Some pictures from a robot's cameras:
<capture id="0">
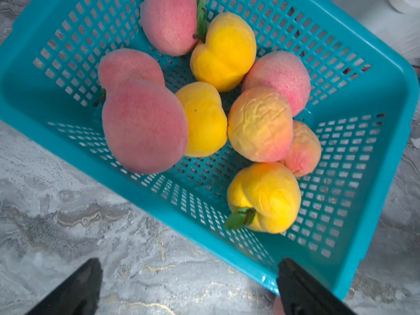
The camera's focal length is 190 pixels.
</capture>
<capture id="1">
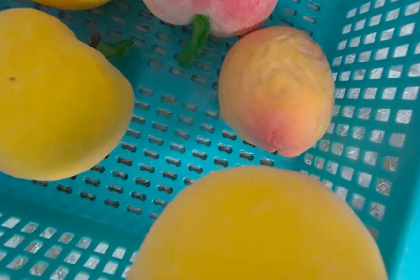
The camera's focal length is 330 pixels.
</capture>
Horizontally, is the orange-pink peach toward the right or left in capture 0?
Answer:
Left.
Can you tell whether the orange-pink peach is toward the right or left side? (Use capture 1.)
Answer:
Right.
